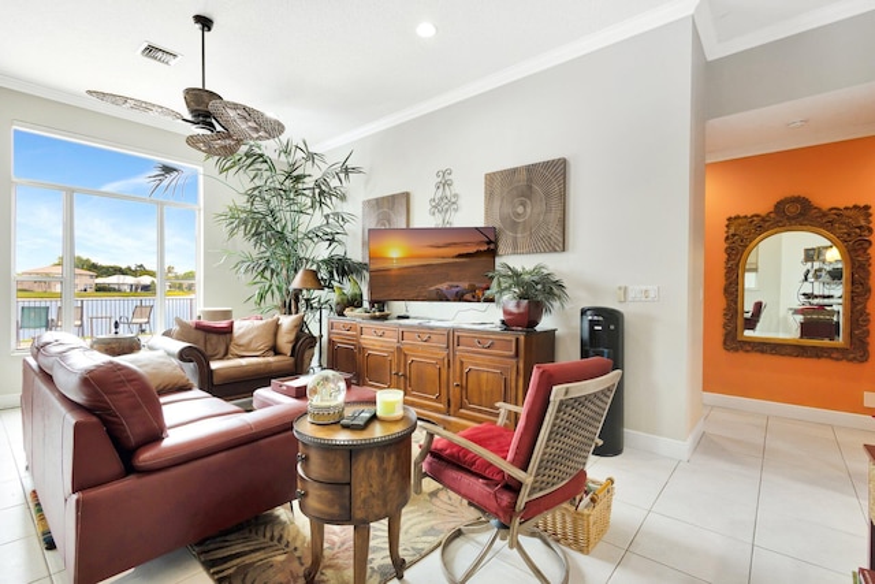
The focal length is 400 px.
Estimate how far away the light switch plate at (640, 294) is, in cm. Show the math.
Edges: (626, 293), (658, 293)
True size parallel to the image plane: about 25.1 cm
Apparent size = 658 - 626 = 32 px
Depth = focal length * true size / apparent size = 400 * 25.1 / 32 = 313.8 cm
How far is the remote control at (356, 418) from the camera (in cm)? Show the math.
Edges: (340, 424), (376, 414)
True size parallel to the image plane: about 15.5 cm
Apparent size = sqrt((376 - 340)^2 + (424 - 414)^2) = 37 px
Depth = focal length * true size / apparent size = 400 * 15.5 / 37 = 167.6 cm
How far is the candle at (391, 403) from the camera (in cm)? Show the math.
Edges: (390, 388), (390, 421)
True size parallel to the image plane: about 13.9 cm
Apparent size = 421 - 388 = 33 px
Depth = focal length * true size / apparent size = 400 * 13.9 / 33 = 168.5 cm
